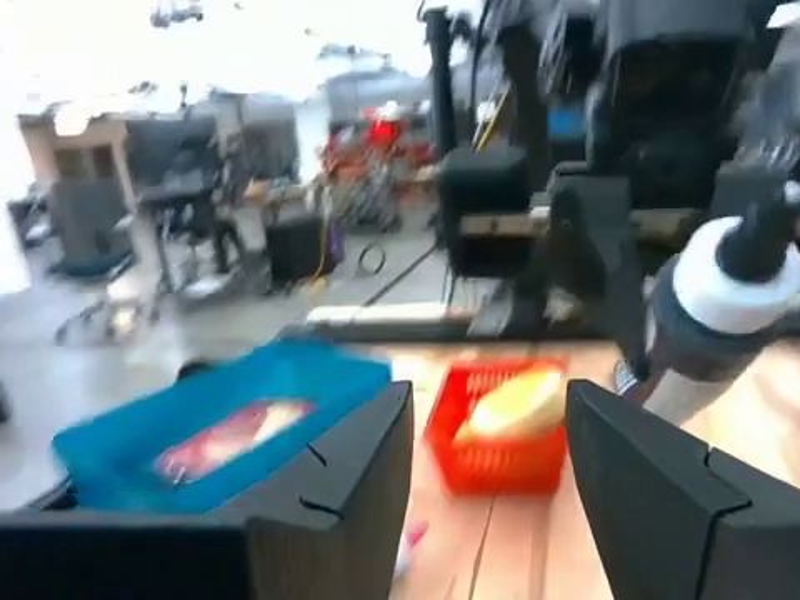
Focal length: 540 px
Query: Suppose the nozzle were carried across to the other side of the gripper. Would the gripper then be to the right of it, as the camera sees it?
A: no
B: yes
Result: B
Query: Which way, right or left, would I slide the gripper in a photo edit to move it toward the nozzle?
A: left
B: right
Result: B
